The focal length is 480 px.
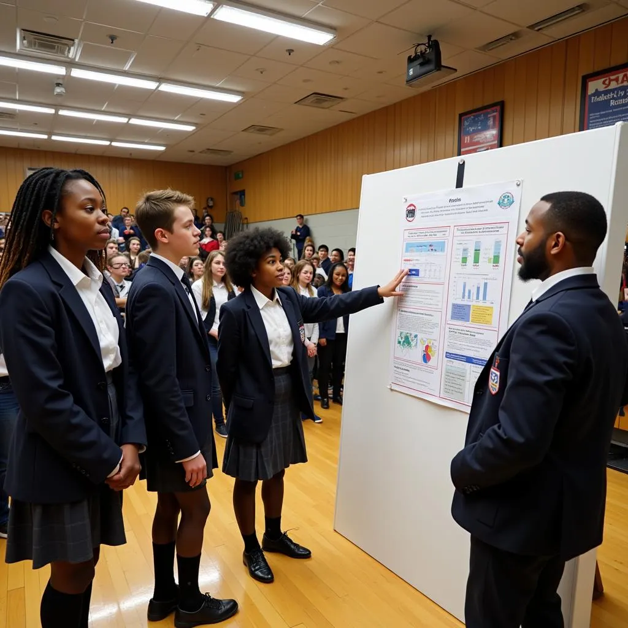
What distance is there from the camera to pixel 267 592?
2.20 meters

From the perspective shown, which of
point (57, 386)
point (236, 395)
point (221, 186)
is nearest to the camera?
point (57, 386)

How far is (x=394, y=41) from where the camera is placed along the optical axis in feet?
19.2

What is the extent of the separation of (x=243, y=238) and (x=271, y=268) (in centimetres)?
21

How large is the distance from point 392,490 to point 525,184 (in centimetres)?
150

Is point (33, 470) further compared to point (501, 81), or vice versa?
point (501, 81)

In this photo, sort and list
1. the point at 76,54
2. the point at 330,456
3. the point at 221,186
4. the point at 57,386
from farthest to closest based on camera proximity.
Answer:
the point at 221,186 > the point at 76,54 > the point at 330,456 > the point at 57,386

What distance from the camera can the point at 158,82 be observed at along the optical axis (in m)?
7.24

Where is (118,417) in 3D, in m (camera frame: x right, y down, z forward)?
(-0.64, 0.34, 1.57)

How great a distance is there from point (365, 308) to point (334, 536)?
1301 millimetres

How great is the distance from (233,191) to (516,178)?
12.8 meters

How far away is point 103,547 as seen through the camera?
8.32 feet

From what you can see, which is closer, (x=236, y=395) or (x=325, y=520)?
(x=236, y=395)

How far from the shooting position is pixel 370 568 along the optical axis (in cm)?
239

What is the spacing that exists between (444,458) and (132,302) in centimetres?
142

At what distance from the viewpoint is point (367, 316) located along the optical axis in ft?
8.21

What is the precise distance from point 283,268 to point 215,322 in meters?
2.16

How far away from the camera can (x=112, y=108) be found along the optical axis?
28.1ft

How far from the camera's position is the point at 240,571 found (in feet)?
7.73

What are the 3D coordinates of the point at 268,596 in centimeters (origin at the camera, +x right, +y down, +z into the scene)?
(-20, 128, 218)

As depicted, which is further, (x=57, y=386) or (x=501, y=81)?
(x=501, y=81)

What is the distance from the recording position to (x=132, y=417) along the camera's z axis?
5.16 ft

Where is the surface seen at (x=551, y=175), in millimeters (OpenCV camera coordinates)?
(848, -493, 1710)
